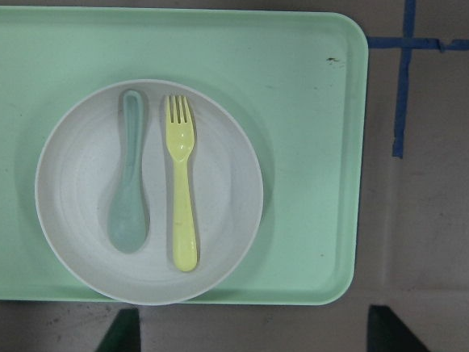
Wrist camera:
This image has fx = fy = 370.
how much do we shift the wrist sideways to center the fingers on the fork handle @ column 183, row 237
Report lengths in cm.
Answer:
4.5 cm to the left
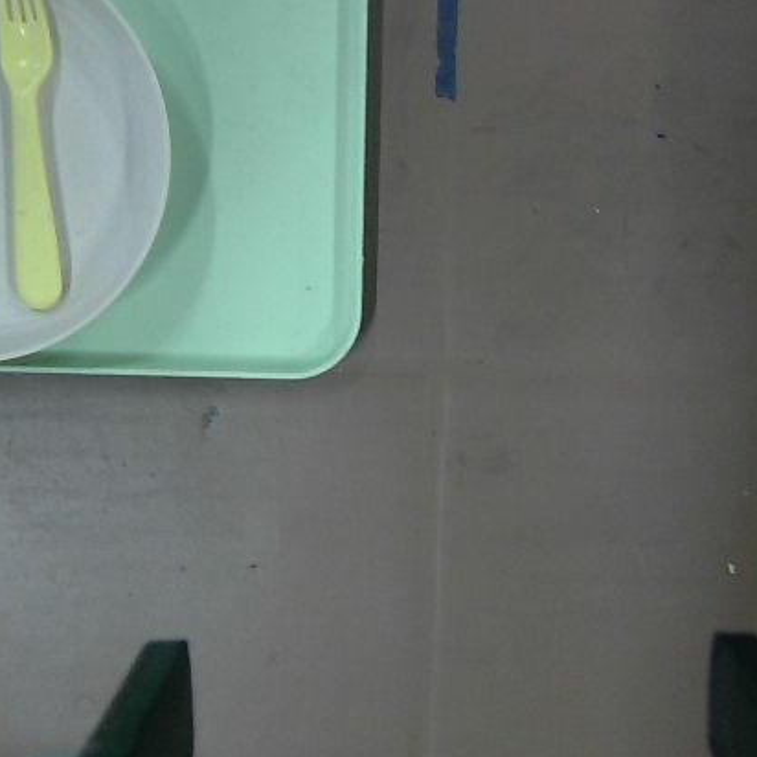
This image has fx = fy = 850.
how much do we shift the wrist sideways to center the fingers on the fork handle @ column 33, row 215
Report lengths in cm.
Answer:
18.5 cm to the left
